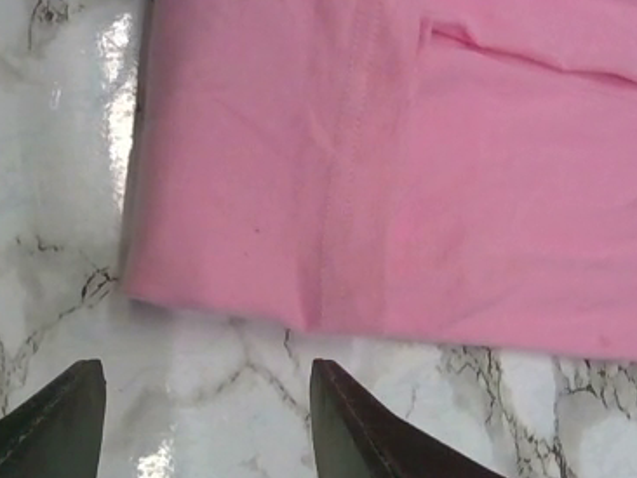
What's the camera depth reading for pixel (491, 235)?
[a] 0.27m
[b] 0.15m
[c] 0.48m
[d] 0.09m
Answer: a
What's the straight distance from pixel (561, 233) over to pixel (366, 153)?
[a] 0.10m
[b] 0.19m
Answer: a
Distance of pixel (625, 327) from camera < 0.4m?
[a] Yes
[b] No
Answer: a
